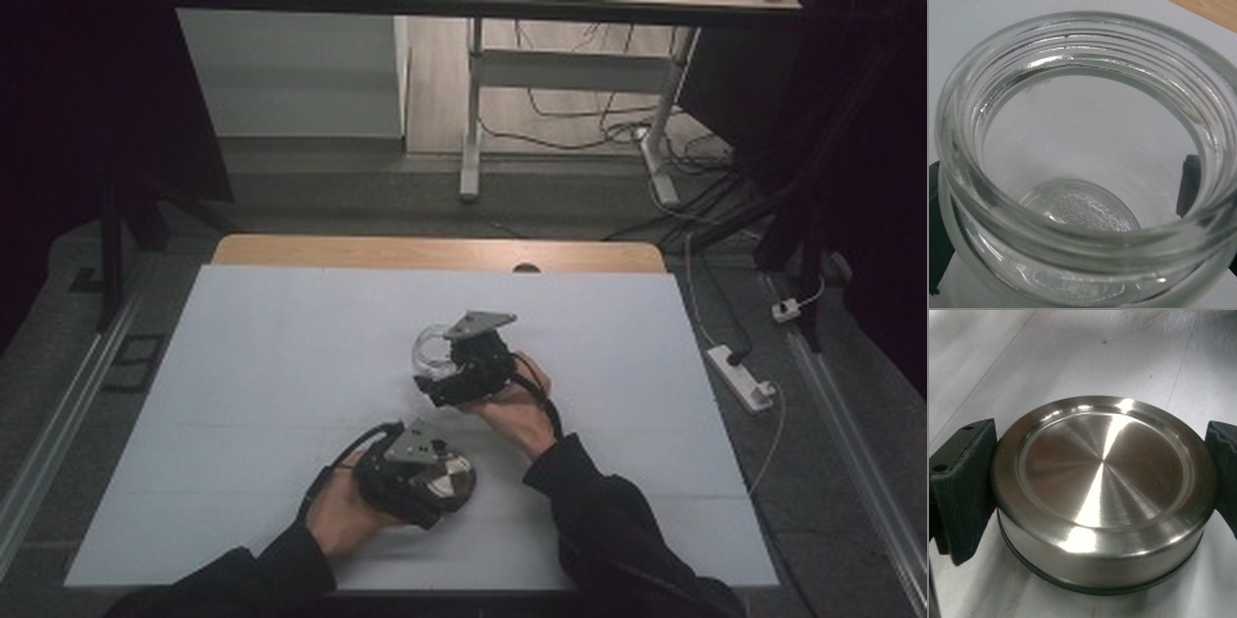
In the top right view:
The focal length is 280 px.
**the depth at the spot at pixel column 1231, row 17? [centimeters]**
Its depth is about 30.9 cm.

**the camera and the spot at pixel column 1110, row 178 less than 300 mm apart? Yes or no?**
Yes.

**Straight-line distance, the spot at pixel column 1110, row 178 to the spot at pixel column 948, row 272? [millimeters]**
I'd say 99 mm.

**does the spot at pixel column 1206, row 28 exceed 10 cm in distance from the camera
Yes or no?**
Yes.

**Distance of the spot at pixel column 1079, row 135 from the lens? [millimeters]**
181 mm from the camera.

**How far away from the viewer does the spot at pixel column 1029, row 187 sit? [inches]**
The depth is 6.1 in.

